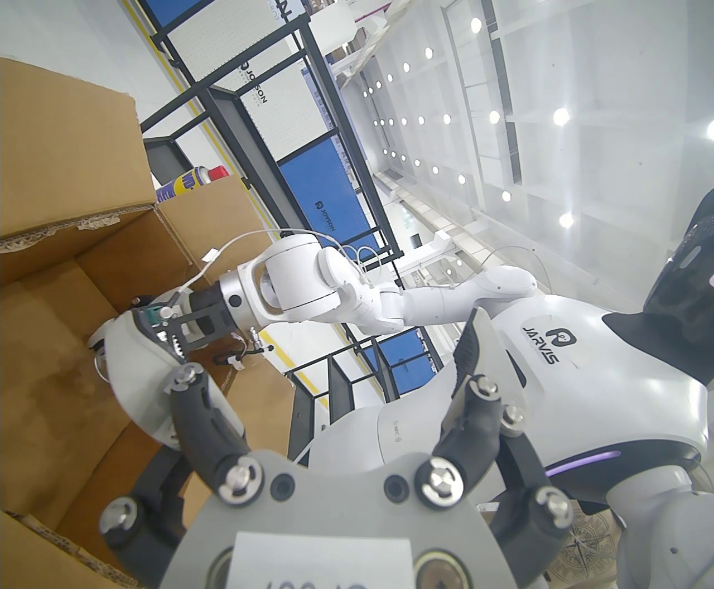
> depth from camera for the point at <257, 99>
A. 3.31 m B. 2.33 m
B. 2.33 m
> Work out how far the point at <315, 456> is from the camera's viewpoint.
A. 0.26 m B. 0.57 m
B. 0.57 m
> From the camera, how far is the point at <551, 154>?
A. 6.98 m B. 4.31 m C. 11.30 m D. 2.66 m
B. 4.31 m
> What depth would a depth sensor at the camera report for the point at <338, 372>?
A. 2.97 m B. 1.83 m
B. 1.83 m
> Compare the point at <308, 383> with the point at <486, 186>: which one is closer to the camera?
A. the point at <308, 383> B. the point at <486, 186>
A. the point at <308, 383>
> What depth would a depth sensor at the camera report for the point at <632, 293>?
A. 3.98 m B. 2.72 m C. 1.85 m D. 5.83 m
A. 3.98 m
